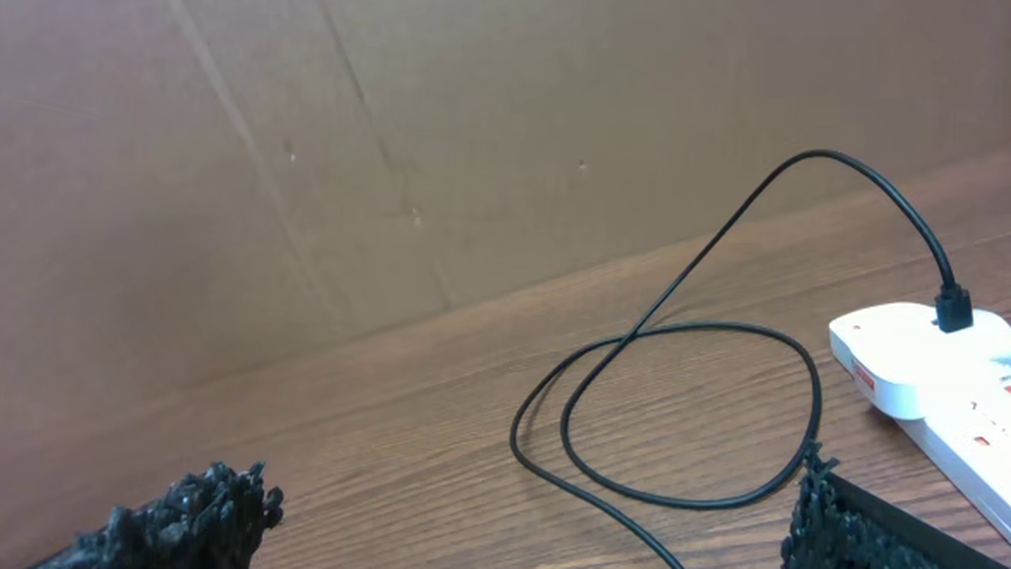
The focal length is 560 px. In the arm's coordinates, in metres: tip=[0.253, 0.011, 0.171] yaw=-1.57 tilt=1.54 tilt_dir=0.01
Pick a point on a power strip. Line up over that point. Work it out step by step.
Power strip: at (994, 425)
Where the gripper would land: below the image
Error right in the image ~ 0.175 m
Error up in the image ~ 0.136 m
Image right, in the arm's axes = (cos(yaw), sin(yaw)) = (cos(-1.57), sin(-1.57)) = (0.001, -1.000)
Image up, in the arm's axes = (-sin(yaw), cos(yaw)) = (1.000, 0.001)
Move = error right * image right + error up * image up = 0.175 * (0.001, -1.000) + 0.136 * (1.000, 0.001) = (0.136, -0.175) m
New position = tip + move = (0.253, 0.011) + (0.136, -0.175) = (0.389, -0.164) m
Distance to move = sqrt(0.136**2 + (-0.175)**2) = 0.222 m
Already lined up (within 0.02 m)? 0.222 >= 0.02, so no
